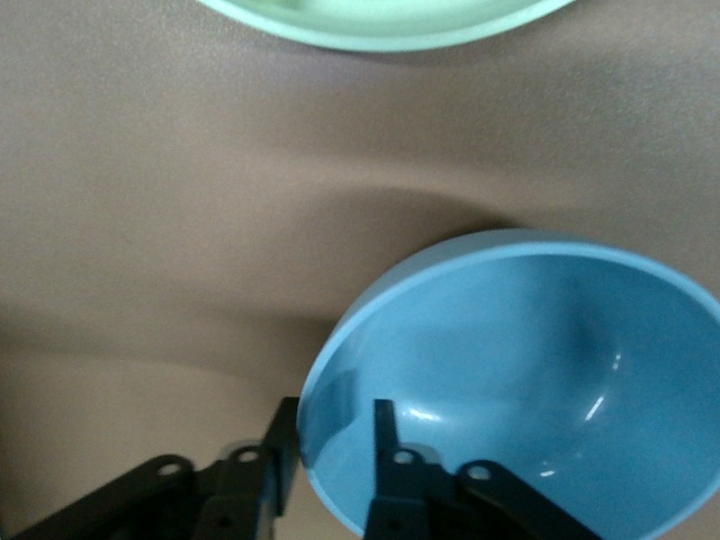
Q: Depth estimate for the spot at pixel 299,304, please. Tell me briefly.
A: 17.8cm, roughly.
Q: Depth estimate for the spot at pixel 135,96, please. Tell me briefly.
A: 14.5cm, roughly.
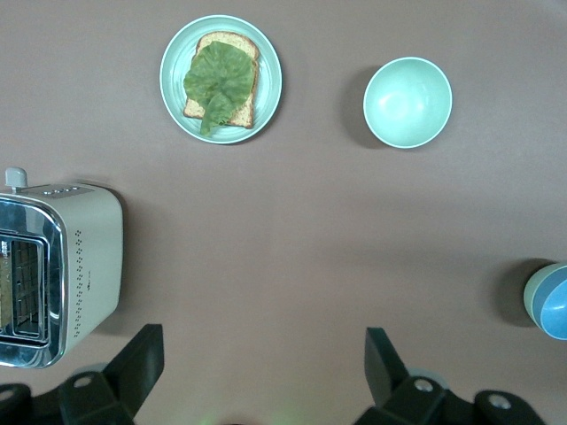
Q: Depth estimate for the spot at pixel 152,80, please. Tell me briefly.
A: 57.8cm, roughly.
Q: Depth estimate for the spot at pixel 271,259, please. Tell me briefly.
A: 63.1cm, roughly.
